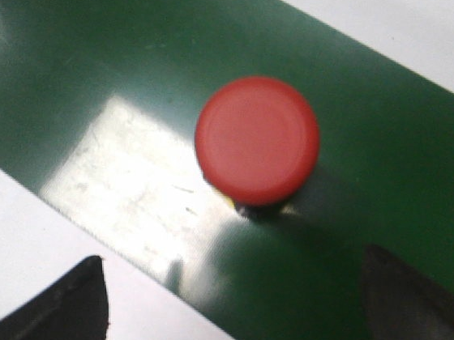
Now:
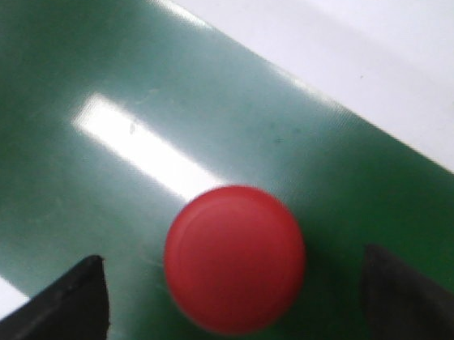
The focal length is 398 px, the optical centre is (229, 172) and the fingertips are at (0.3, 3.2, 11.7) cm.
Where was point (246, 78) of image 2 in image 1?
[266, 19]
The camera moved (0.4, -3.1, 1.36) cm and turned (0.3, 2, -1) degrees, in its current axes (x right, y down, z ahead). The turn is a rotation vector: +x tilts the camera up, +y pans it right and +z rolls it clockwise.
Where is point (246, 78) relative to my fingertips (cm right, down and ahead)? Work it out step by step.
Same point in image 1: (266, 19)
Lens distortion: small
Corrected for the turn = (266, 19) rotated by (-0.3, -2, 1) degrees = (255, 22)
Disparity in y = 22 - 78 = -56 px
Pixels from centre = 22 - 172 = -150 px
Depth = (focal length * move down - pixels from centre * move ahead) / disparity = (398 * (-3.1) - (-150) * 1.36) / (-56) = (-1233.8 - (-204)) / (-56) = -1029.8 / (-56) = 18.4 cm
Right of the camera = (x - centre x) * depth / focal length = (246 - 229) * 18.4 / 398 = 0.8 cm
Down from the camera = (y - centre y) * depth / focal length = (78 - 172) * 18.4 / 398 = -4.3 cm
Offset = (right, down, depth) - fingertips = (0.8, -4.3, 18.4) - (0.3, 3.2, 11.7) = (0.5, -7.5, 6.7) cm
Between the fingers? no
